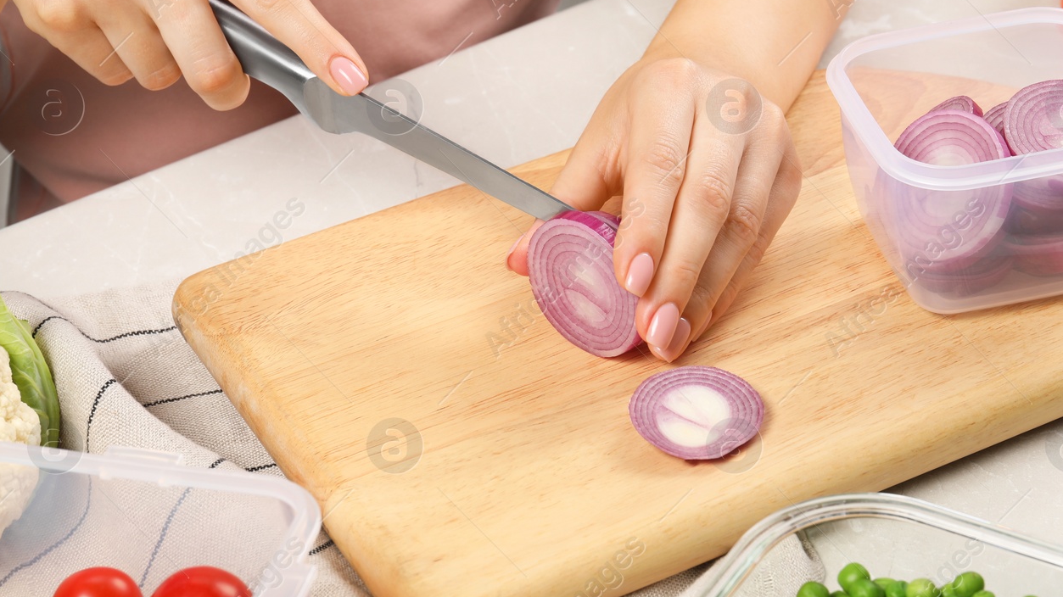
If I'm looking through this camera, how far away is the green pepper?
67.8 centimetres.
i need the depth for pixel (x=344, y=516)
64.6 centimetres.
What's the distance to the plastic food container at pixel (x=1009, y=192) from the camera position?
66.3 centimetres.
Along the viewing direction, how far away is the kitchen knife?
71.5 centimetres.
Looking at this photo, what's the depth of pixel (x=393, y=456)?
66.8 centimetres.
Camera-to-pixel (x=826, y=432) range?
66.0 centimetres.
